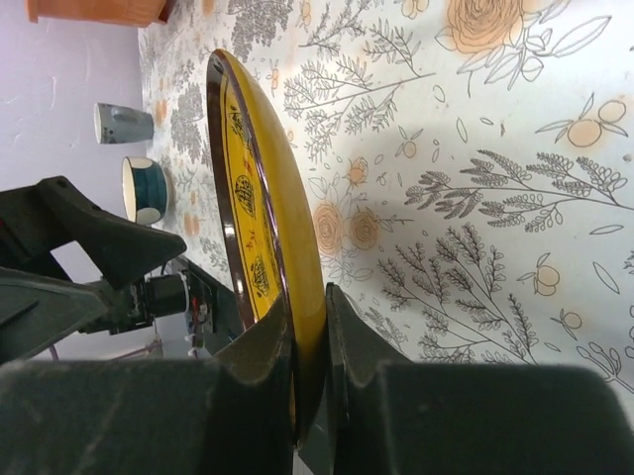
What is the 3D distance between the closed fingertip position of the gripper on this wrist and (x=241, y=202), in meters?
0.083

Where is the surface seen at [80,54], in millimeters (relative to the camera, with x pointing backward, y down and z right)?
(-708, -345, -435)

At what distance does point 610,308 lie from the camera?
14.9 centimetres

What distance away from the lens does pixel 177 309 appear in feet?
1.896

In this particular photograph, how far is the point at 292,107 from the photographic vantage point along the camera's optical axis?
1.040 feet

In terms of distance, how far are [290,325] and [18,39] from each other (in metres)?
0.838

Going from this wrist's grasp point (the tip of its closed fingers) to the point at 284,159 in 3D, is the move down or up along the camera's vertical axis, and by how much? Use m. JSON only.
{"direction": "up", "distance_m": 0.041}

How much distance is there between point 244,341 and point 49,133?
81.3cm

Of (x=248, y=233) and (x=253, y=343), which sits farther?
(x=248, y=233)

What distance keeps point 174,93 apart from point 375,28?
0.433 metres

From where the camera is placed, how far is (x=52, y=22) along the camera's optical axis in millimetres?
676

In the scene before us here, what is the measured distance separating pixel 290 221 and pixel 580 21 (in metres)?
0.143

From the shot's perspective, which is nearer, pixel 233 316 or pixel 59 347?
pixel 233 316

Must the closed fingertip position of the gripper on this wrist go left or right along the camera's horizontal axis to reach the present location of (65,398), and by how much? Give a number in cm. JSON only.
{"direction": "left", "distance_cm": 1.9}

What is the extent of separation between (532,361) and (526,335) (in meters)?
0.012

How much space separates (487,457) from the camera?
0.029m

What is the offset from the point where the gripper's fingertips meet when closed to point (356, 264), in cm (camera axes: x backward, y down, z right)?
(-12.5, -0.3, 2.9)

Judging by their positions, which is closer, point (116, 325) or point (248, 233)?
point (248, 233)

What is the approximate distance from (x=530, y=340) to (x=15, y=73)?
0.857 meters

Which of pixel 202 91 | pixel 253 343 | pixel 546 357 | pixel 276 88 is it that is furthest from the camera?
pixel 202 91

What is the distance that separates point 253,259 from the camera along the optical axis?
0.212 meters

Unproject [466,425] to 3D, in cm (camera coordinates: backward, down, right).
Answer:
(-3.0, 1.4, 1.2)

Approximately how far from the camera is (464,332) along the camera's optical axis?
8.12 inches

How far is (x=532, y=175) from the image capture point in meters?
0.168

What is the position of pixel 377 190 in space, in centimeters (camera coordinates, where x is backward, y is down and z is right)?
(-24.8, -3.3, 3.8)

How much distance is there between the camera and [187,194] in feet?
1.888

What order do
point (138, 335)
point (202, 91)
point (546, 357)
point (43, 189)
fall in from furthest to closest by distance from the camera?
point (138, 335) → point (202, 91) → point (43, 189) → point (546, 357)
